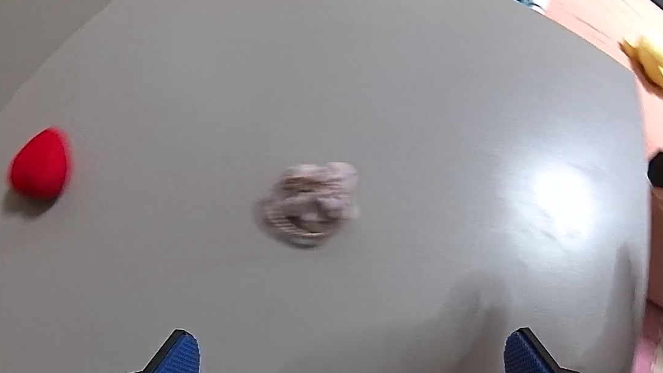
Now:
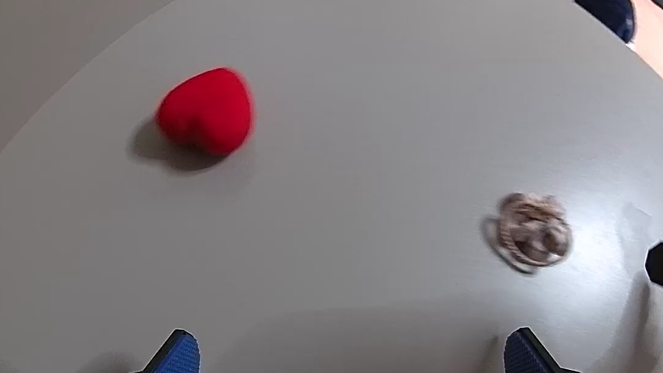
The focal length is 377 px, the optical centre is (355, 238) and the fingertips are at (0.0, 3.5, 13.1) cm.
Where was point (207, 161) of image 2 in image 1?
[44, 206]
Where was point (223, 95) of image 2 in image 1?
[46, 150]
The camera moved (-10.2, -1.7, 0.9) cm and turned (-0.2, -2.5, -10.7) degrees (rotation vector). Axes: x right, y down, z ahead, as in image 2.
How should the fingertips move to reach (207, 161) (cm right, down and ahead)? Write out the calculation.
Same point in image 1: (44, 206)
Lens distortion: too large to triangulate
Estimated depth ≈ 17.2 cm
Right of the camera ≈ -7.3 cm
Down from the camera ≈ -3.7 cm
Offset = (right, down, depth) - fingertips = (-7.3, -3.7, 17.2) - (0.0, 3.5, 13.1) = (-7.3, -7.2, 4.1) cm
Between the fingers? no
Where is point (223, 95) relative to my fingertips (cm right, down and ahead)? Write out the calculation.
Same point in image 1: (46, 150)
Lens distortion: too large to triangulate
Estimated depth ≈ 16.2 cm
Right of the camera ≈ -6.3 cm
Down from the camera ≈ -6.8 cm
Offset = (right, down, depth) - fingertips = (-6.3, -6.8, 16.2) - (0.0, 3.5, 13.1) = (-6.3, -10.3, 3.1) cm
Between the fingers? no
